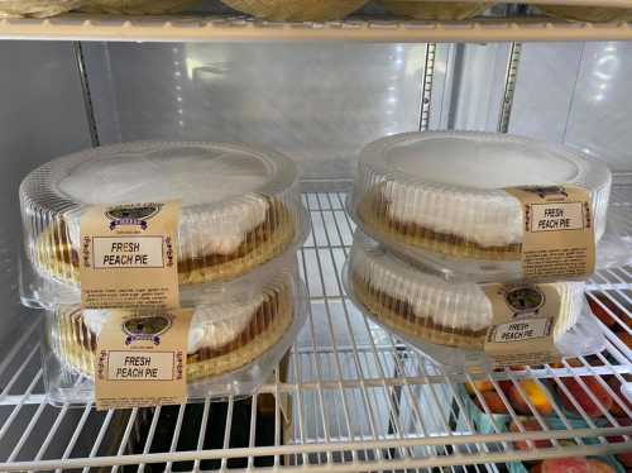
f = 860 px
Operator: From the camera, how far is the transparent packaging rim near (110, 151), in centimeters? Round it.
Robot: 86
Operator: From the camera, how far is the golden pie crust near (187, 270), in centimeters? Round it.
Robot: 73
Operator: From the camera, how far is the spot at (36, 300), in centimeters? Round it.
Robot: 76
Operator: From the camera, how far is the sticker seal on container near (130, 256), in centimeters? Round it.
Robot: 70
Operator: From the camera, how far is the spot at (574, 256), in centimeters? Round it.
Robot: 76
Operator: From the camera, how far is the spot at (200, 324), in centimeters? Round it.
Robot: 74
